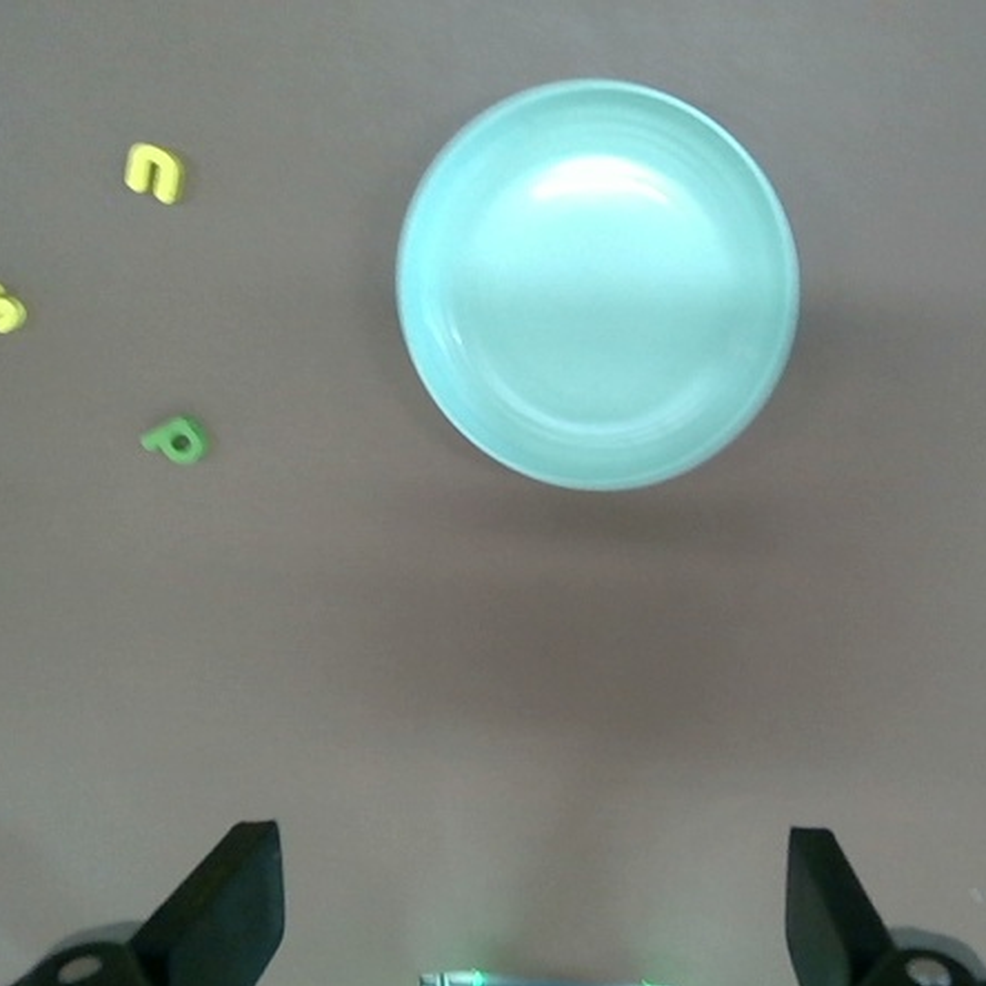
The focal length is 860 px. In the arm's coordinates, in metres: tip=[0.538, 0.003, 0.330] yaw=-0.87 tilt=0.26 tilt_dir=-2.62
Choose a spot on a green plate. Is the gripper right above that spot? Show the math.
Green plate: pixel (596, 285)
Going straight down, the gripper lands at: (600, 426)
Offset right in the image ≈ -0.001 m
Offset up in the image ≈ 0.074 m
Image right, in the arm's axes = (cos(yaw), sin(yaw)) = (cos(-0.87), sin(-0.87)) = (0.645, -0.764)
Image up, in the arm's axes = (-sin(yaw), cos(yaw)) = (0.764, 0.645)
Move = offset right * image right + offset up * image up = -0.001 * (0.645, -0.764) + 0.074 * (0.764, 0.645) = (0.056, 0.048) m
Goal = tip + move = (0.538, 0.003) + (0.056, 0.048) = (0.594, 0.051) m
Length of the move = sqrt(0.056^2 + 0.048^2) = 0.074 m
Lined up (within 0.02 m)? 0.074 >= 0.02, so no
